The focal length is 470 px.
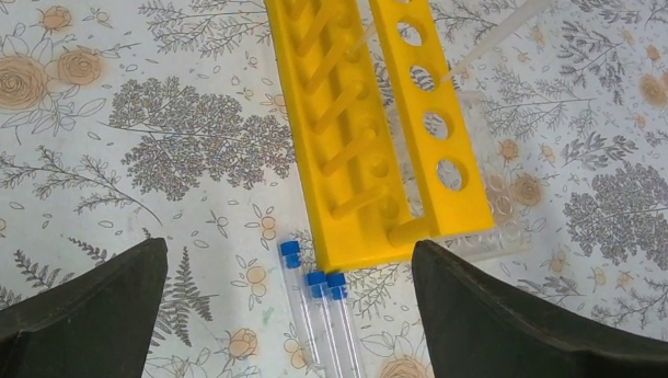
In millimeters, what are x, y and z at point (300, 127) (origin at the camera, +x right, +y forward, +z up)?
(-25, 339, 44)

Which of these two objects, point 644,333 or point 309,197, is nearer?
point 309,197

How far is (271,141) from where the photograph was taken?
1.121 feet

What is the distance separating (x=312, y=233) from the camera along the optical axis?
0.33m

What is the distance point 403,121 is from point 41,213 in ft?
0.73

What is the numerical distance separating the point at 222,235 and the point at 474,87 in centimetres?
27.0

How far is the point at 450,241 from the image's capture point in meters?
0.37

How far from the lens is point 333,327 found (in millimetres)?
314

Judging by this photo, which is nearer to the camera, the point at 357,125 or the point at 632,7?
the point at 357,125

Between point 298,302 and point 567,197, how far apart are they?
27.6cm

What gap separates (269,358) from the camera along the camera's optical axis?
0.972 feet

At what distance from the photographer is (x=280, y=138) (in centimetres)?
34.6

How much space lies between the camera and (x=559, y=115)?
0.47 meters

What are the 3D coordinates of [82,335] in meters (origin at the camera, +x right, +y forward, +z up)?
(-0.050, 0.088, -0.029)

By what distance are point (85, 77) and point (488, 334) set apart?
0.30 m

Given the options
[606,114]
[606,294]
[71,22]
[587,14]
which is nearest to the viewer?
[71,22]

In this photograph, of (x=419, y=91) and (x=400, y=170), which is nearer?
(x=419, y=91)

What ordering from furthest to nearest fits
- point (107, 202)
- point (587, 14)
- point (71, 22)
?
point (587, 14) → point (71, 22) → point (107, 202)

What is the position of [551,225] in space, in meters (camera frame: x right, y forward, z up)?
(0.188, 0.423, -0.031)

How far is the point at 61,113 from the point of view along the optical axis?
0.29 metres

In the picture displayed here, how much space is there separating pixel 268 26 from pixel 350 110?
3.75 inches

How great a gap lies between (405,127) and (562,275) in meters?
0.23

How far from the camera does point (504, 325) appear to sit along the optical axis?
0.289 ft
